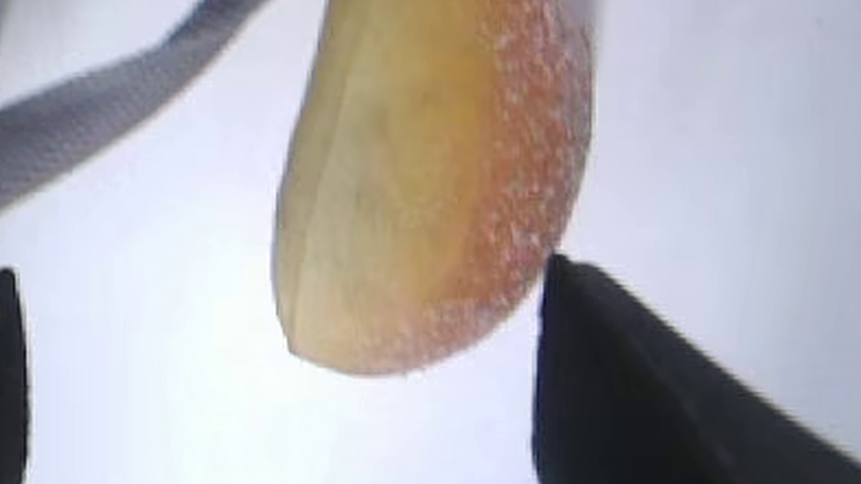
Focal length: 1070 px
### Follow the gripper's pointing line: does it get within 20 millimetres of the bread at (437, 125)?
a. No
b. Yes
a. No

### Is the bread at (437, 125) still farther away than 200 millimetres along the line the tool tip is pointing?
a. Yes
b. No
b. No

